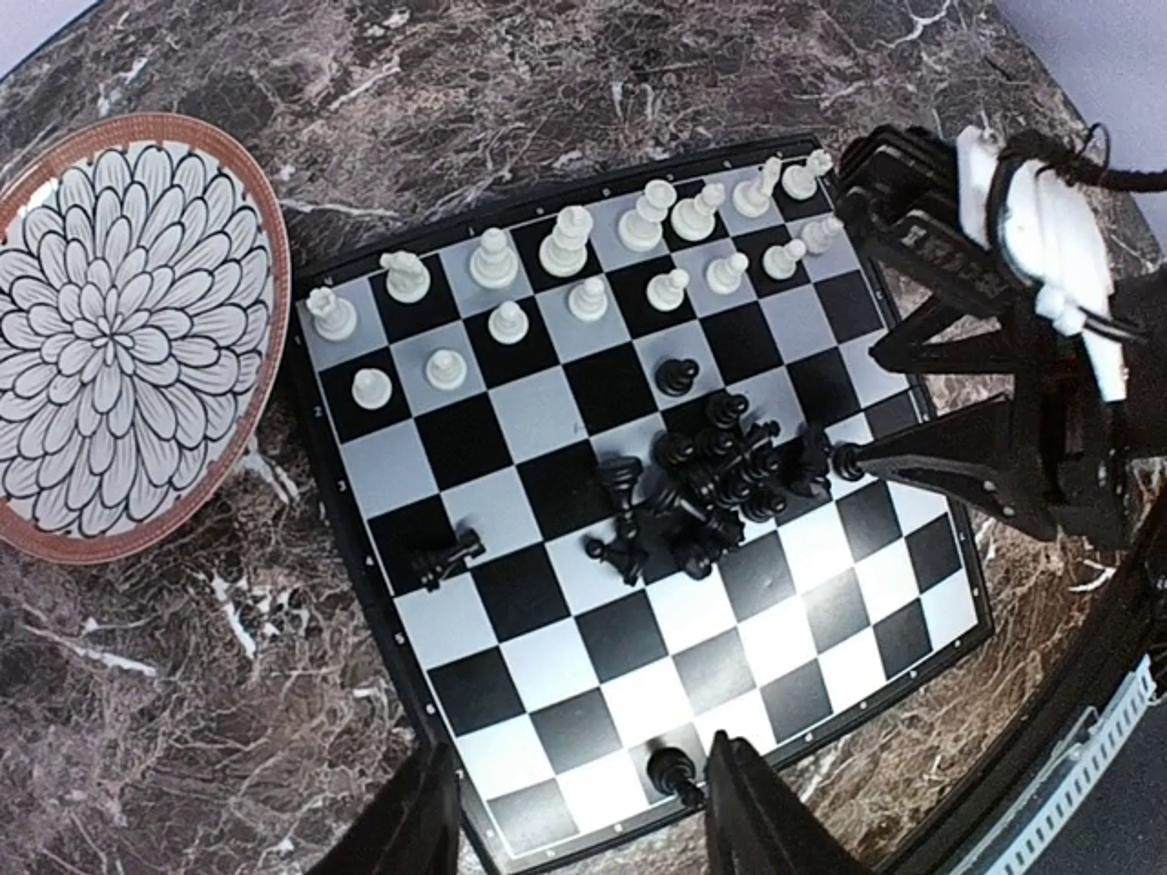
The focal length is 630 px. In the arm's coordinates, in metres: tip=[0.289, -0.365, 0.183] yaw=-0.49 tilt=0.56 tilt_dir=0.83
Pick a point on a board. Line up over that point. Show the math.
Board: at (557, 673)
Where the gripper would land: (520, 625)
Offset right in the picture ≈ 0.014 m
Offset up in the picture ≈ -0.021 m
Picture right, in the arm's axes = (cos(yaw), sin(yaw)) = (cos(-0.49), sin(-0.49)) = (0.882, -0.471)
Picture up, in the arm's axes = (-sin(yaw), cos(yaw)) = (0.471, 0.882)
Move = offset right · picture right + offset up · picture up = 0.014 · (0.882, -0.471) + (-0.021) · (0.471, 0.882) = (0.002, -0.025) m
New position = tip + move = (0.289, -0.365) + (0.002, -0.025) = (0.291, -0.390) m
Length of the move = √(0.002² + (-0.025)²) = 0.025 m
Already lined up (within 0.02 m)? 0.025 ≥ 0.02, so no
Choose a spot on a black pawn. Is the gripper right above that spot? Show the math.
Black pawn: at (675, 378)
Where the gripper would land: (520, 625)
Offset right in the picture ≈ 0.063 m
Offset up in the picture ≈ 0.098 m
Picture right, in the arm's axes = (cos(yaw), sin(yaw)) = (cos(-0.49), sin(-0.49)) = (0.882, -0.471)
Picture up, in the arm's axes = (-sin(yaw), cos(yaw)) = (0.471, 0.882)
Move = offset right · picture right + offset up · picture up = 0.063 · (0.882, -0.471) + 0.098 · (0.471, 0.882) = (0.102, 0.057) m
New position = tip + move = (0.289, -0.365) + (0.102, 0.057) = (0.391, -0.308) m
Length of the move = √(0.102² + 0.057²) = 0.117 m
Lined up (within 0.02 m)? 0.117 ≥ 0.02, so no
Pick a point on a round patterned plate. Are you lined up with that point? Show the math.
Round patterned plate: at (143, 241)
Where the gripper would land: (520, 625)
Offset right in the picture ≈ -0.183 m
Offset up in the picture ≈ 0.170 m
Picture right, in the arm's axes = (cos(yaw), sin(yaw)) = (cos(-0.49), sin(-0.49)) = (0.882, -0.471)
Picture up, in the arm's axes = (-sin(yaw), cos(yaw)) = (0.471, 0.882)
Move = offset right · picture right + offset up · picture up = -0.183 · (0.882, -0.471) + 0.170 · (0.471, 0.882) = (-0.081, 0.236) m
New position = tip + move = (0.289, -0.365) + (-0.081, 0.236) = (0.208, -0.129) m
Length of the move = √((-0.081)² + 0.236²) = 0.250 m
Lined up (within 0.02 m)? 0.250 ≥ 0.02, so no
